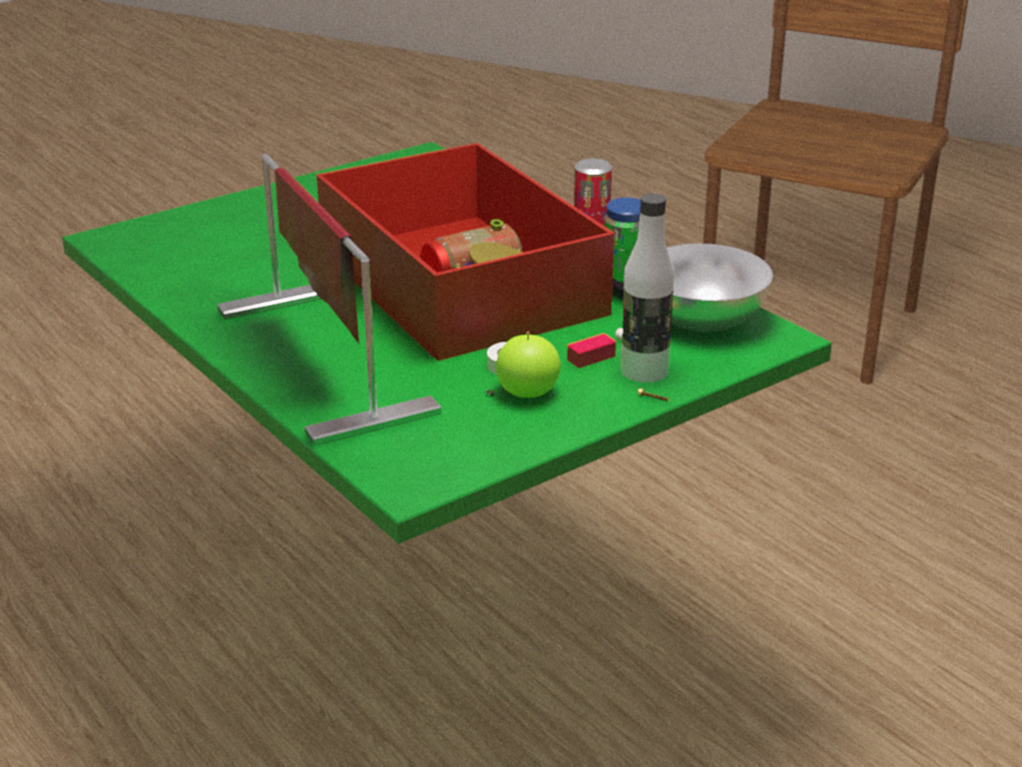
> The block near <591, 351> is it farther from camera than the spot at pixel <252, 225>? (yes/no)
No.
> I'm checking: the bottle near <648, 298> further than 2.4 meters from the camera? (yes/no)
No.
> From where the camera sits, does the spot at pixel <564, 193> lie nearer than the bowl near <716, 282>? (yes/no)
No.
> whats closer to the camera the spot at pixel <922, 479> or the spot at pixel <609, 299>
Going with the spot at pixel <609, 299>.
